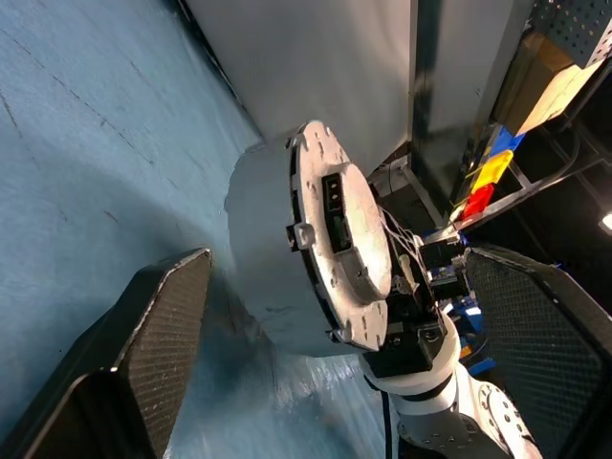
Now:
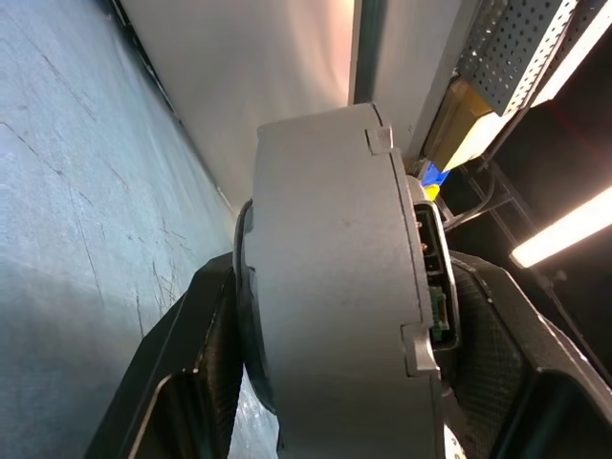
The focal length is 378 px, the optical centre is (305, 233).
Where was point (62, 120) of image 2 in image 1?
[148, 116]
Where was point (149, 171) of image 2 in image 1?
[220, 156]
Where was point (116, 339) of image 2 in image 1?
hidden
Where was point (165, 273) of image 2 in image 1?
hidden
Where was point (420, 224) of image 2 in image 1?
moved
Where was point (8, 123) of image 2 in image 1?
[111, 124]
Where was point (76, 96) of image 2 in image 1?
[156, 93]
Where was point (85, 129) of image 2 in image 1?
[166, 122]
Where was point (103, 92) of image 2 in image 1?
[177, 86]
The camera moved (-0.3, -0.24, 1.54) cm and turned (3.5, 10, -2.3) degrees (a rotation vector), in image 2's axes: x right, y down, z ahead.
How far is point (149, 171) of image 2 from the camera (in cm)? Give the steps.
Same point in image 1: (220, 156)
Lens distortion: small
Corrected for the turn = (220, 156) rotated by (-3.5, -10, 2.3) degrees = (151, 171)
Shift in x = 151 - 149 = 2 px, too small to triangulate
Depth ≈ 32.7 cm
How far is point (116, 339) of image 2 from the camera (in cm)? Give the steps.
Same point in image 1: hidden, so can't triangulate
Depth ≈ 13.8 cm
